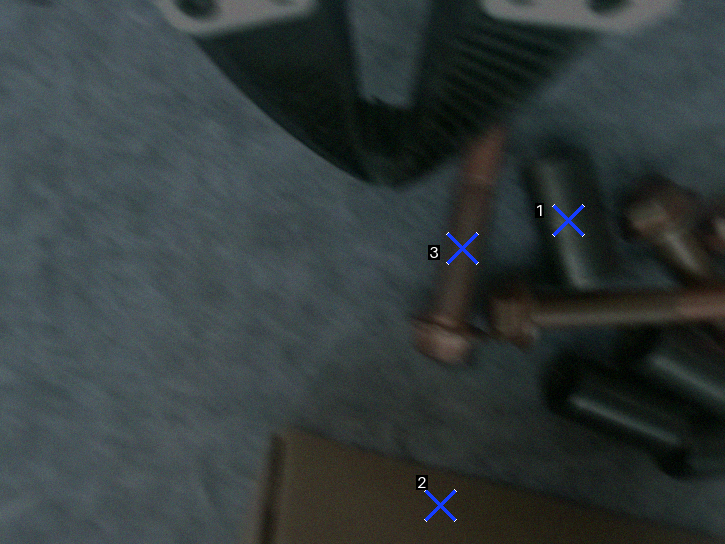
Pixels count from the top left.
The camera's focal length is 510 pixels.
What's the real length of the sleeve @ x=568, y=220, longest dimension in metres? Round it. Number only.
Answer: 0.03
